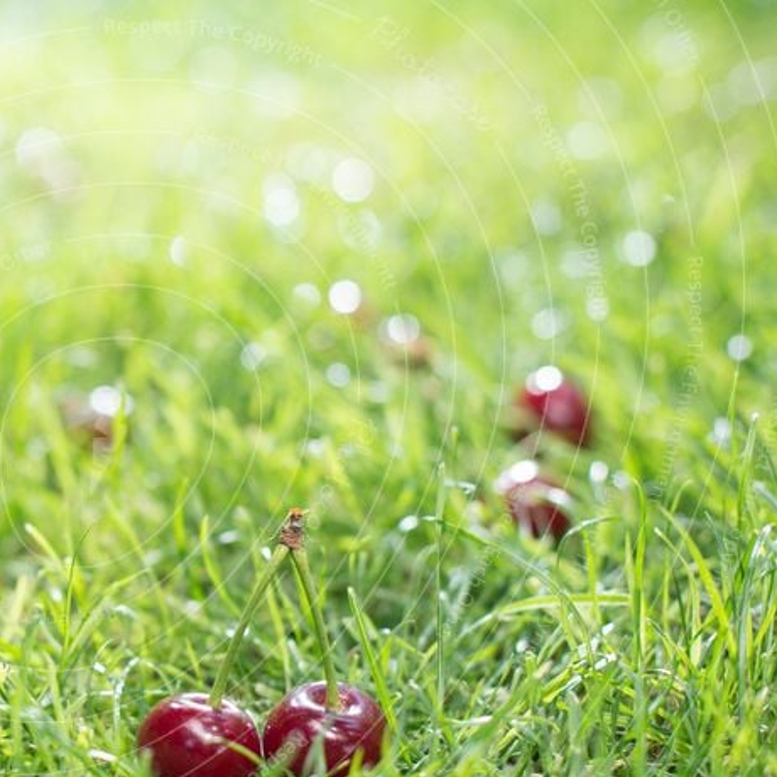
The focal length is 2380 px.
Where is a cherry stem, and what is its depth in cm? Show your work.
Position in the image: (257, 595)
Edges: (210, 703), (301, 510)
Size in the image = √((301 − 210)² + (703 − 510)²) = 213 px
Physical size ≈ 4.1 cm
Depth = focal length × physical size ÷ size in the image = 2380 × 4.1 ÷ 213 = 45.8 cm
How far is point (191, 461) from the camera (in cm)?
60.0
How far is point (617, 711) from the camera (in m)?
0.480
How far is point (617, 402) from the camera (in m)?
0.609
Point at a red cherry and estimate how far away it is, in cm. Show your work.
Position in the image: (201, 747)
Edges: (141, 727), (257, 767)
Size in the image = √((257 − 141)² + (767 − 727)²) = 123 px
Physical size ≈ 2.4 cm
Depth = focal length × physical size ÷ size in the image = 2380 × 2.4 ÷ 123 = 46.4 cm
